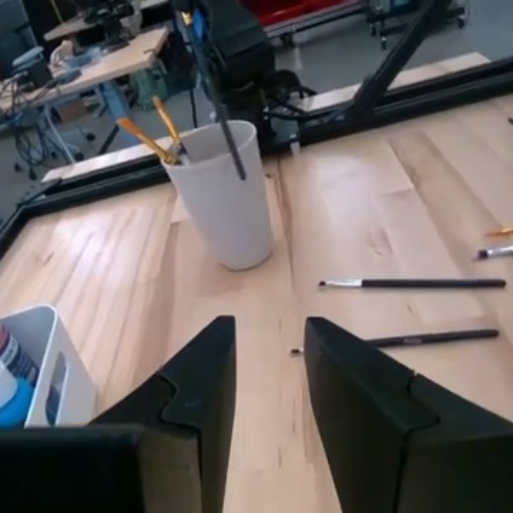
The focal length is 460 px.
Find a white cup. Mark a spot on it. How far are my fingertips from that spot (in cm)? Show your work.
Where the fingertips would meet: pixel (273, 341), depth ≈ 11.0 cm
White cup: pixel (224, 200), depth ≈ 37.8 cm
Forward = object depth - fingertip depth = 37.8 - 11.0 = 26.8 cm
Right of the fingertips ≈ -1.5 cm
Down from the fingertips ≈ -6.8 cm
Distance = √(forward² + right² + down²) = √(26.8² + (-1.5)² + (-6.8)²) = 27.7 cm
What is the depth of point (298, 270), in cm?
42.2
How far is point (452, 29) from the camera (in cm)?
342.8
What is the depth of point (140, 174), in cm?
66.4
